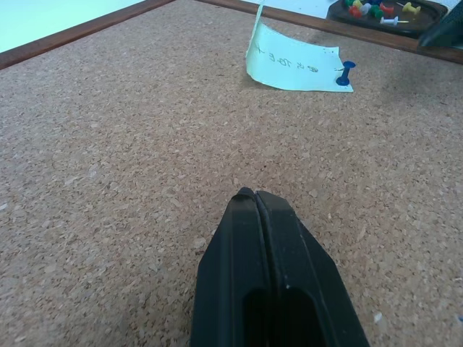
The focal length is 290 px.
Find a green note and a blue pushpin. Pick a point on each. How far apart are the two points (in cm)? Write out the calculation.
Green note: pixel (293, 61), depth: about 18.2 cm
Blue pushpin: pixel (345, 72), depth: about 16.5 cm
Offset across the image: about 3.0 cm
Depth offset = 18.2 - 16.5 = 1.7 cm
Total distance = sqrt(offset across the image^2 + depth offset^2) = sqrt(3.0^2 + 1.7^2) = 3.4 cm
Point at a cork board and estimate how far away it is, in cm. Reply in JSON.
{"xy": [109, 181], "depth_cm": 11.7}
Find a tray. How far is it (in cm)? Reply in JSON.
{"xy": [383, 11], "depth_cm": 24.6}
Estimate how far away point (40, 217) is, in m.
0.105
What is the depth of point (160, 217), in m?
0.105
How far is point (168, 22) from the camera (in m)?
0.233
